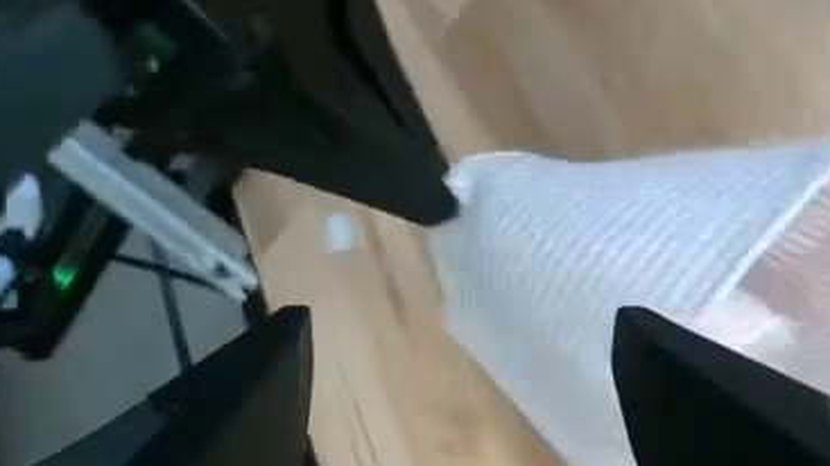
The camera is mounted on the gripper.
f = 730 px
> What's the straight-line gap from fingertip to the bandage located at (794,299)? Report lengths in m.
0.108
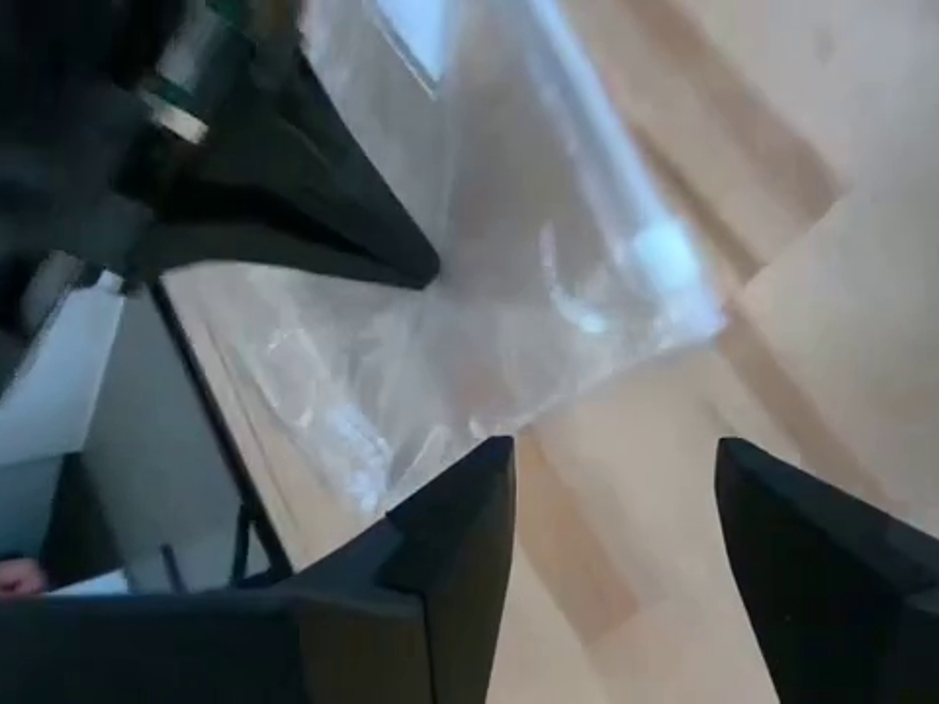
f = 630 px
> What's the straight-line gap from fingertip to the bag located at (570,294)? Report lengths in m.
0.067
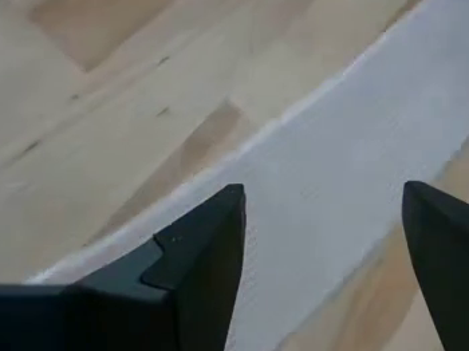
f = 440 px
> What's the straight-line gap from fingertip to the bandage located at (387,135)? Report lengths in m.
0.117
